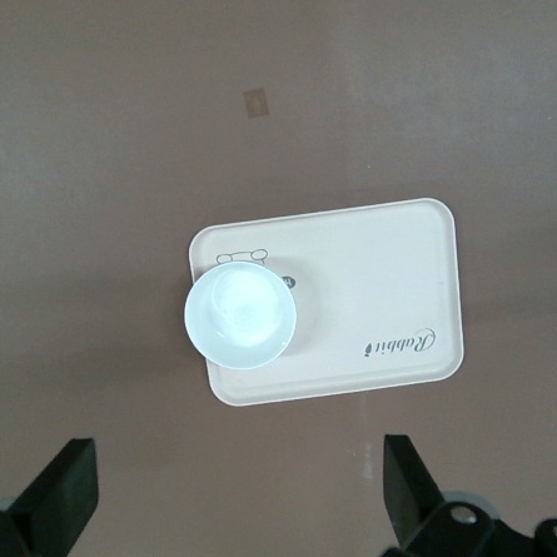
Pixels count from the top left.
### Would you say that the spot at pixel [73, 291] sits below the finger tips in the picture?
No

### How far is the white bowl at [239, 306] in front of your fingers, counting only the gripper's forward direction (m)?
About 0.393m

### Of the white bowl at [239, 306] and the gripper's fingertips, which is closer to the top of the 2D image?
The white bowl at [239, 306]

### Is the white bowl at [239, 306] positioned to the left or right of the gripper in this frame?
Left

